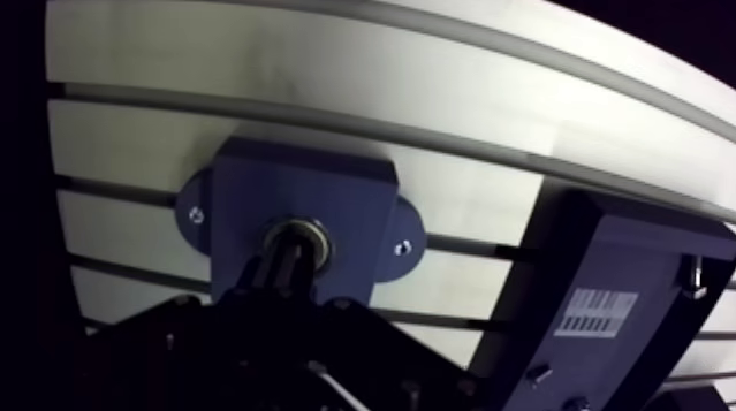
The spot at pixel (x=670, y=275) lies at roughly 23 cm from the camera.
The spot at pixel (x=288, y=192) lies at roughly 17 cm from the camera.
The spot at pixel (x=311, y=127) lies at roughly 19 cm from the camera.
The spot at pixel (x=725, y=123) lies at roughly 20 cm from the camera.
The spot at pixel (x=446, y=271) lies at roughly 22 cm from the camera.
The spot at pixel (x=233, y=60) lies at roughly 17 cm from the camera.
